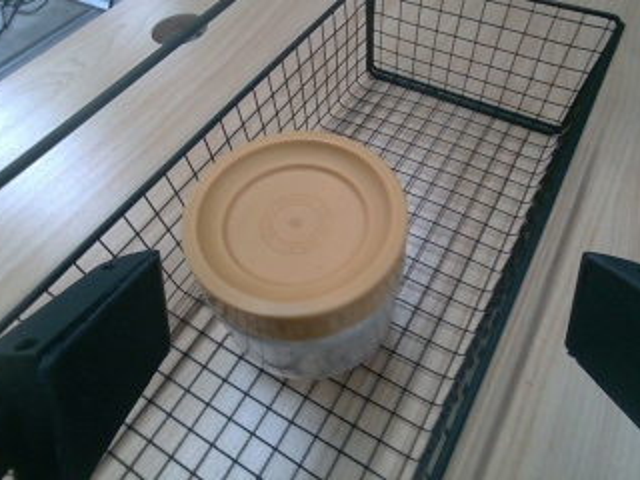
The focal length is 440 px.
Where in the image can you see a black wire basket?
(549, 213)

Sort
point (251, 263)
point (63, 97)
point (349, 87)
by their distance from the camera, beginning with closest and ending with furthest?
1. point (251, 263)
2. point (349, 87)
3. point (63, 97)

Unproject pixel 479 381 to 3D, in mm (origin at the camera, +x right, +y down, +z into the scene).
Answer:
(46, 41, 124)

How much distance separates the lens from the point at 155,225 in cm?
26.8

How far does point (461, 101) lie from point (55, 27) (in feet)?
5.014

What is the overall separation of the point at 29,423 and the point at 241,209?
110 mm

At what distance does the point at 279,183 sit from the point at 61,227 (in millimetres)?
183

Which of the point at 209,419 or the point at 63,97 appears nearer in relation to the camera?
the point at 209,419

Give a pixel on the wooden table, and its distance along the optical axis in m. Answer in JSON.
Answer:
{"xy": [629, 201], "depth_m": 0.252}

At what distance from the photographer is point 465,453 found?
0.186 meters

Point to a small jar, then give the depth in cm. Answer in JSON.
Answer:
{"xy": [301, 263], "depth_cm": 14.6}

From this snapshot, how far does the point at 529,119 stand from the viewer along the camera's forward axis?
0.951ft

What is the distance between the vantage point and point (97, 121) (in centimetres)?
32.8

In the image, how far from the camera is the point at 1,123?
0.334 metres

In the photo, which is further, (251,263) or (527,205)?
(527,205)

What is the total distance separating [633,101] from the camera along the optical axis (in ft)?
0.978

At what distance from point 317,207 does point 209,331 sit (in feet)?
0.343

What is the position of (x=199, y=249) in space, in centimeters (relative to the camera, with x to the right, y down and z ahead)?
(-4.0, 0.3, 14.5)

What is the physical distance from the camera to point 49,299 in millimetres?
240

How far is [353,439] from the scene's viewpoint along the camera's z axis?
7.55 inches
